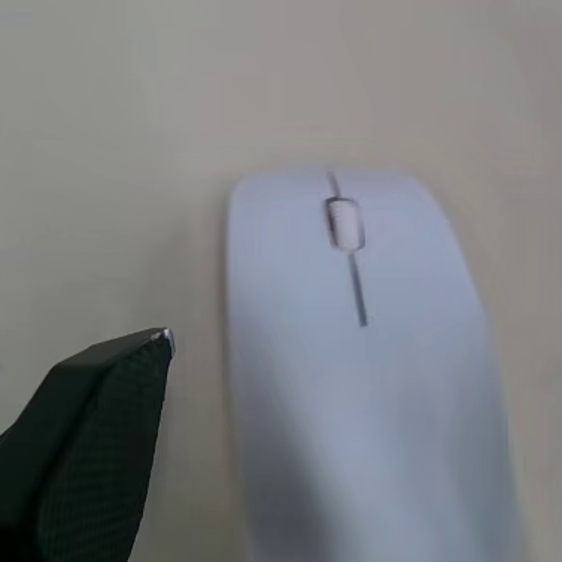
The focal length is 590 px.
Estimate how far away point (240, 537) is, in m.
0.107
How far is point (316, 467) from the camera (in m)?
0.108
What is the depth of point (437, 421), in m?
0.114
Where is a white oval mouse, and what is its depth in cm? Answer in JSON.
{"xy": [371, 418], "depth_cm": 11.2}
